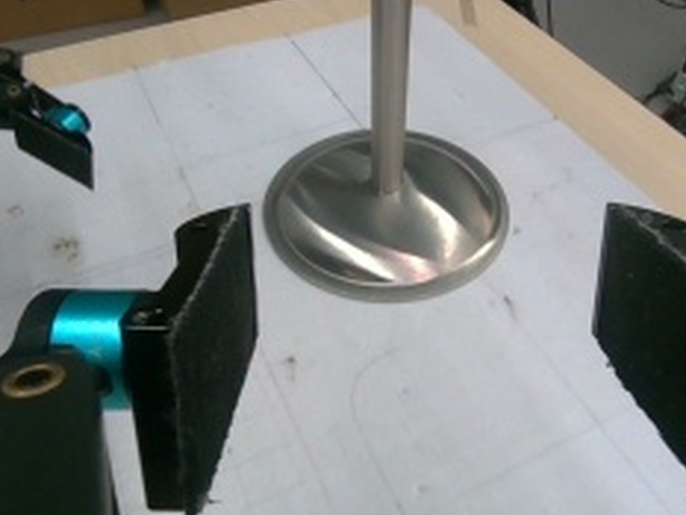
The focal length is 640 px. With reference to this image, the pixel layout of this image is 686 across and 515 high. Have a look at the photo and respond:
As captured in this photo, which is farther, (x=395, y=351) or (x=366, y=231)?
(x=366, y=231)

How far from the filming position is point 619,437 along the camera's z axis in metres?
0.29

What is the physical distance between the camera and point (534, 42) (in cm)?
55.1

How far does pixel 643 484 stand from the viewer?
0.27 m

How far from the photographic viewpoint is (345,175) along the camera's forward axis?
396 mm

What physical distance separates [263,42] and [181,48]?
8.0 cm

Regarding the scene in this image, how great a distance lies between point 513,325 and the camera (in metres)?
0.33

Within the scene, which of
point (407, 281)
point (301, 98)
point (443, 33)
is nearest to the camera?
point (407, 281)

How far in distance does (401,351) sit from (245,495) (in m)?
0.10

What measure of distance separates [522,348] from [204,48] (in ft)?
1.27

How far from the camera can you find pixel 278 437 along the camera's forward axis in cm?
29.3

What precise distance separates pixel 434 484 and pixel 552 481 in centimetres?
5.0

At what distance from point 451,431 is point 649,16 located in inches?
74.57

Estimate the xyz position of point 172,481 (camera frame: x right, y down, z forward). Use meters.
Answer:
(-0.019, 0.025, 0.073)

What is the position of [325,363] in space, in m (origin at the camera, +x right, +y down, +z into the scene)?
(-0.008, 0.052, 0.318)

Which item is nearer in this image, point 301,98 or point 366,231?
point 366,231

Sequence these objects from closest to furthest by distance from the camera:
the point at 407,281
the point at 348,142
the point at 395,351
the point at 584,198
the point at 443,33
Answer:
the point at 395,351 < the point at 407,281 < the point at 584,198 < the point at 348,142 < the point at 443,33

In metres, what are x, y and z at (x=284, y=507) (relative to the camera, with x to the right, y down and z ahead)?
(-0.024, 0.104, 0.271)

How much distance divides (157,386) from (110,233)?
1.098 ft

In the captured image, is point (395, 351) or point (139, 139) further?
point (139, 139)

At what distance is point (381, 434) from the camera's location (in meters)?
0.29

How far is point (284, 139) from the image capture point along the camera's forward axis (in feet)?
1.43

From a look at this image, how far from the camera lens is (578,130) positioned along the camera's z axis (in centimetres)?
46.0
